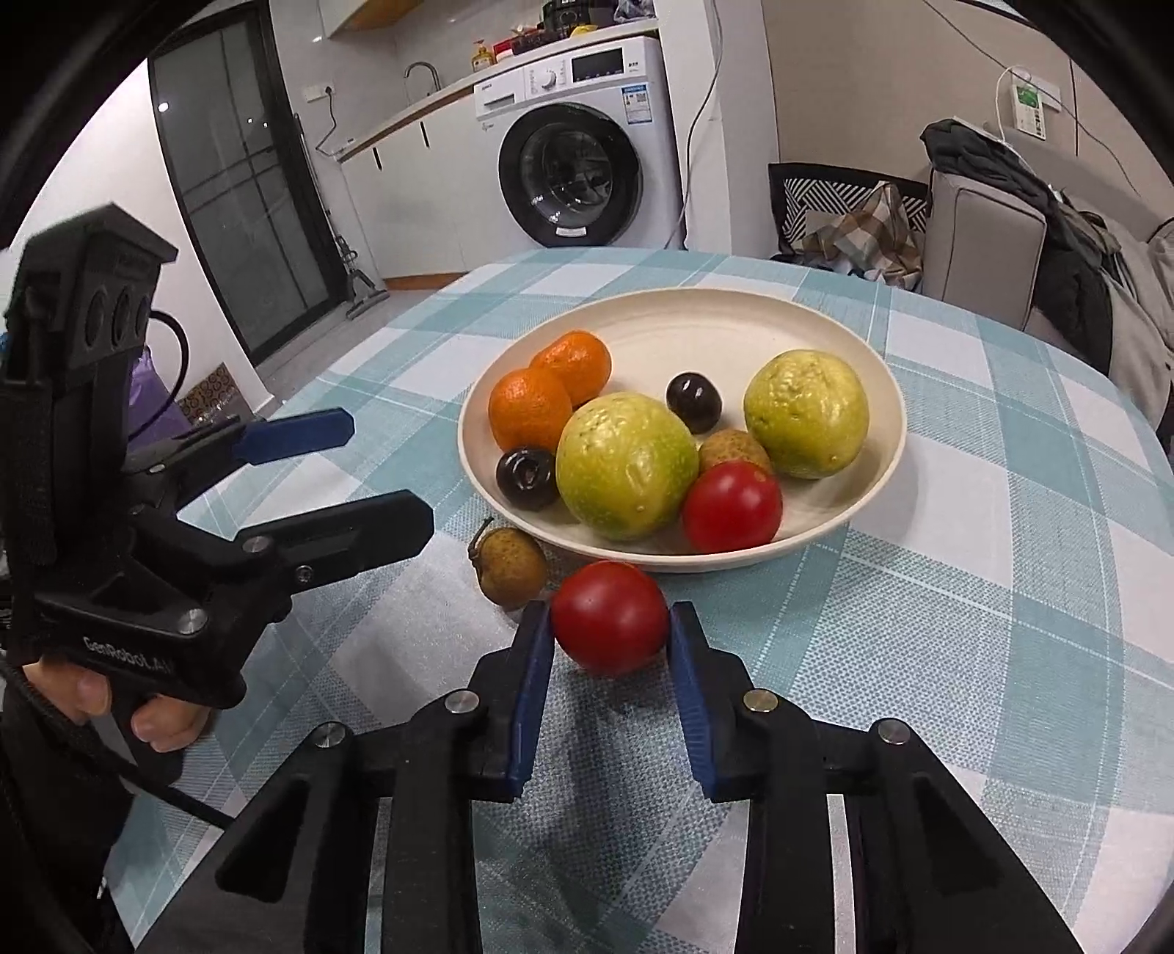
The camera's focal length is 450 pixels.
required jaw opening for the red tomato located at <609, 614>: 3.0 cm
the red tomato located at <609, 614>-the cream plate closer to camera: the red tomato
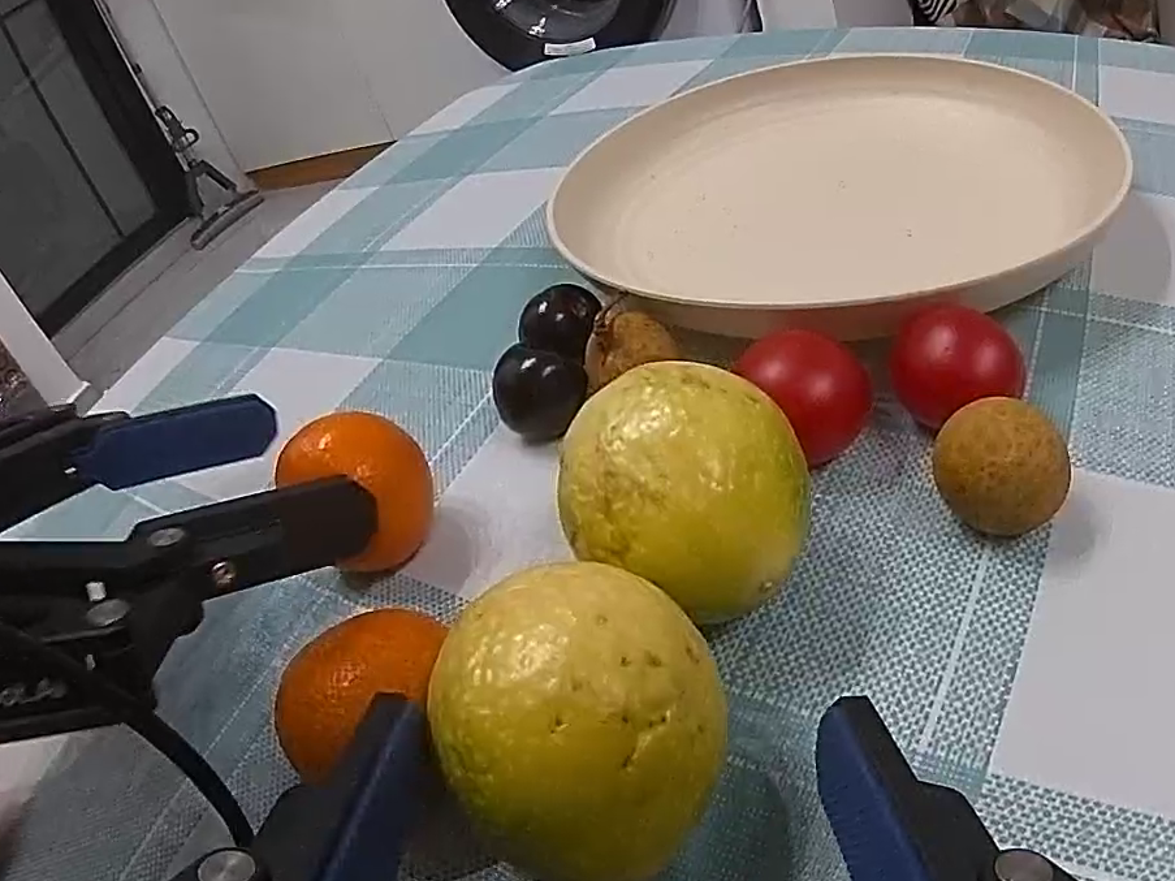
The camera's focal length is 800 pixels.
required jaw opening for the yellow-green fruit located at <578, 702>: 4.5 cm
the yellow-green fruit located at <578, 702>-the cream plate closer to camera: the yellow-green fruit
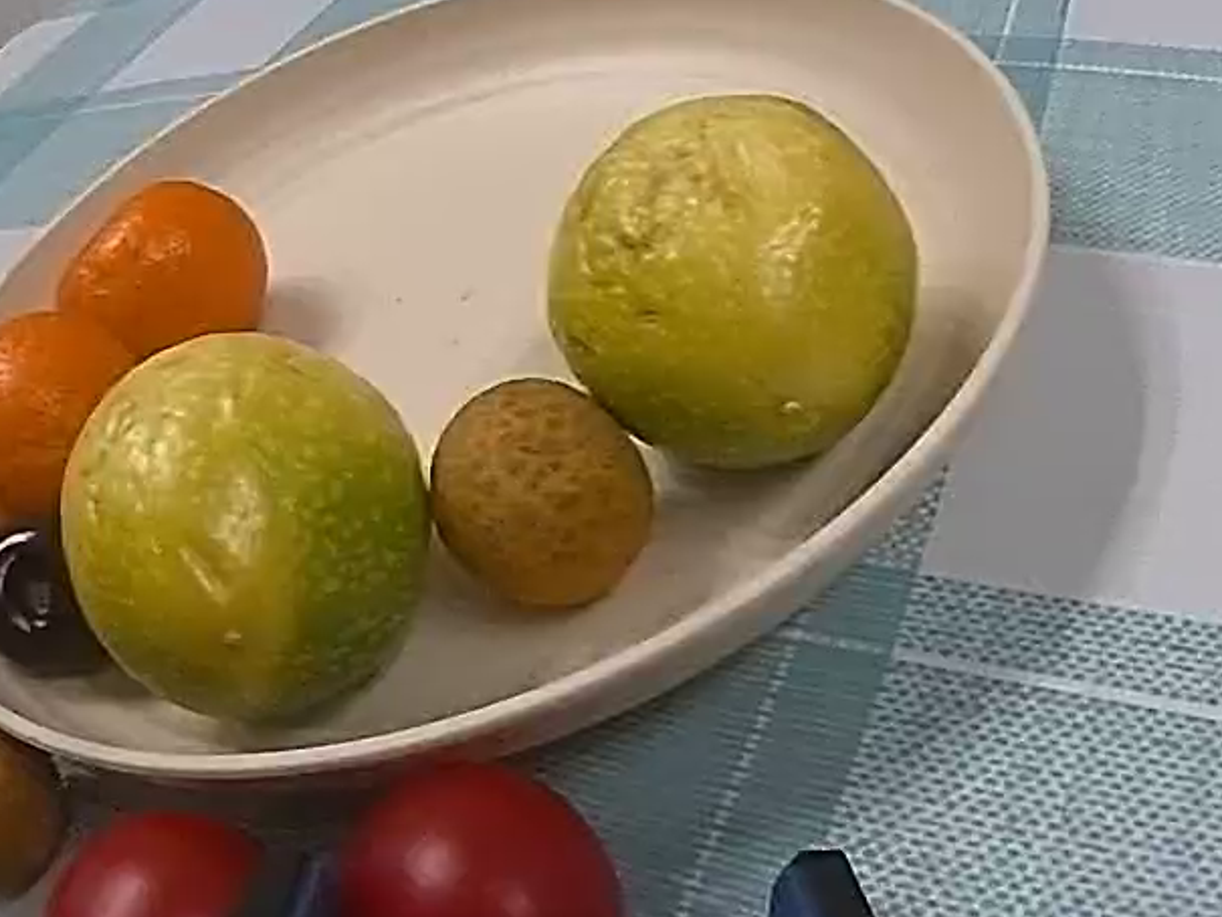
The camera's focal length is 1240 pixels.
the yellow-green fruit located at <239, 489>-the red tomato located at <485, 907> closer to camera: the red tomato
